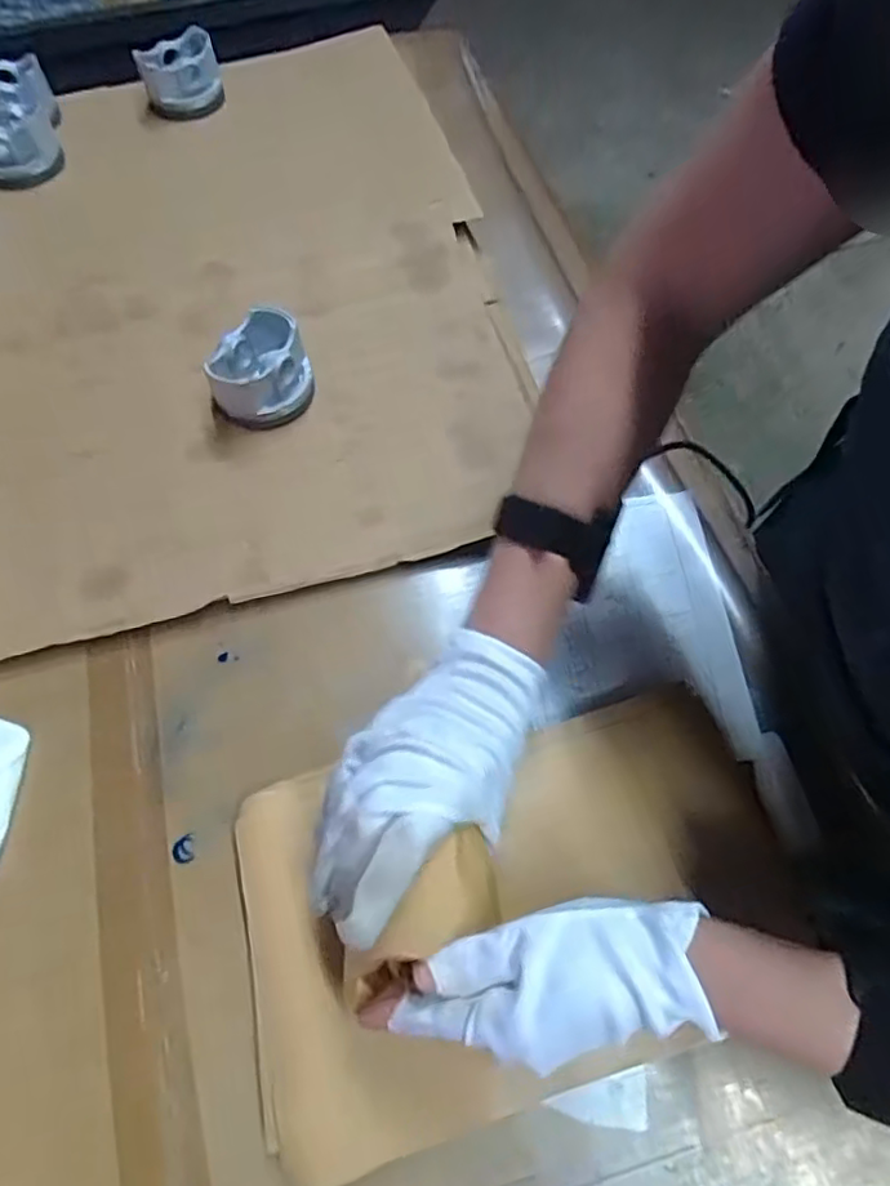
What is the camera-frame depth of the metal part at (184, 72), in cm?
76.2
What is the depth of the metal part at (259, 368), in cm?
56.6
